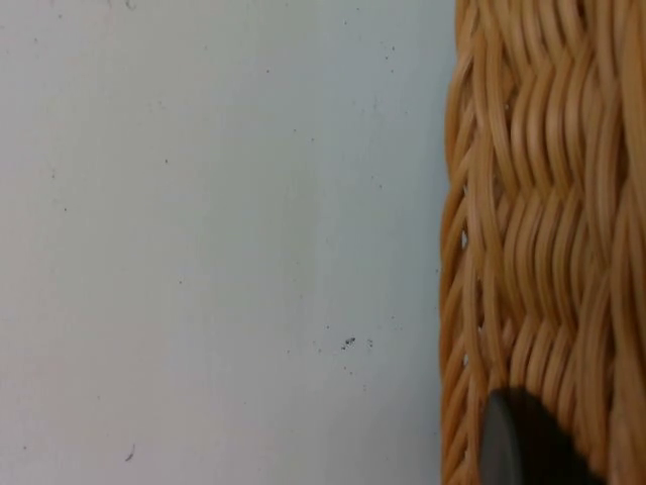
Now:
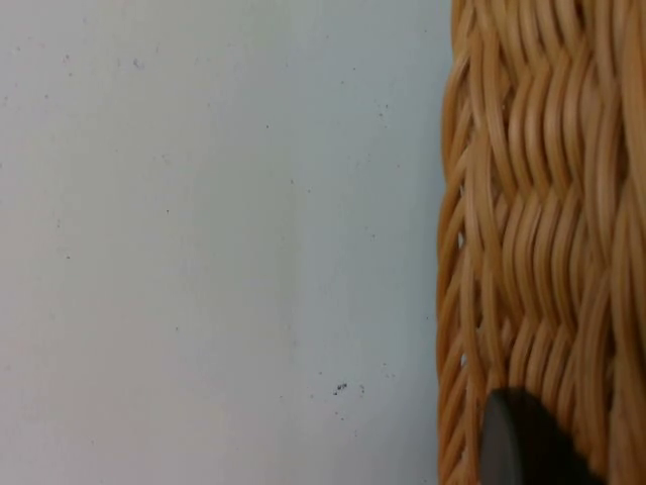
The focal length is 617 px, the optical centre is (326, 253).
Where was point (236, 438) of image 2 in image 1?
[245, 395]
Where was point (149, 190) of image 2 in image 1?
[149, 145]
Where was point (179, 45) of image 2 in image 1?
out of view
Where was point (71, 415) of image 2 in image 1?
[78, 374]
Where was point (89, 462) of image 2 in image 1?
[98, 419]
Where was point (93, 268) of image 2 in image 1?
[94, 225]
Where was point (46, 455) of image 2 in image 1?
[55, 413]
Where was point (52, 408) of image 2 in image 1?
[59, 367]
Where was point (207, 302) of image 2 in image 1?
[211, 260]
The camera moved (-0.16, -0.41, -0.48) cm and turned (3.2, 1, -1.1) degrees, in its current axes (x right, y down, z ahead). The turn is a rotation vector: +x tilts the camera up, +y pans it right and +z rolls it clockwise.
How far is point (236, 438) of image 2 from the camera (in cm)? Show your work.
In image 1: (245, 395)
Lens distortion: small
Without the rotation = (245, 395) rotated by (-3.2, -1, 1.1) degrees = (230, 430)
Shift in y = 430 - 438 = -8 px, too small to triangulate
Depth by eye ~ 24.2 cm
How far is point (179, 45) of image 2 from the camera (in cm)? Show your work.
In image 1: out of view, so can't triangulate
Depth by eye ~ 22.4 cm
